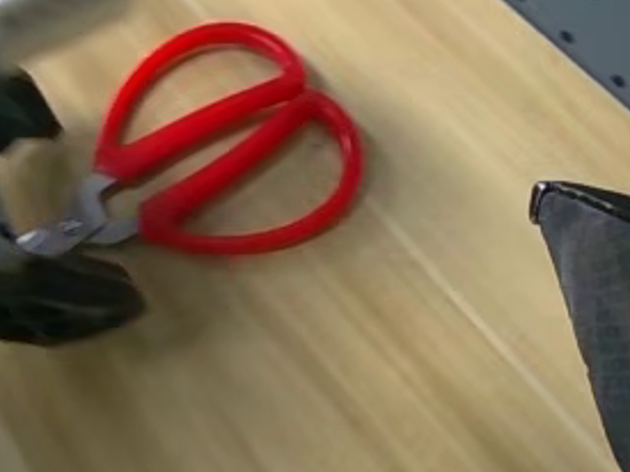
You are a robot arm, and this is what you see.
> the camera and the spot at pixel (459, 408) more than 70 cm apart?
no
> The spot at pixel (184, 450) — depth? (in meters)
approximately 0.267 m
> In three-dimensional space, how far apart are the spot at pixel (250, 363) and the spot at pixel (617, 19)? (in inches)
approximately 6.6 in
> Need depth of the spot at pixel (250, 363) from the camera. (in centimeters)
approximately 28.1 cm
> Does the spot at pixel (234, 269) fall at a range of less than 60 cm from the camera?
yes
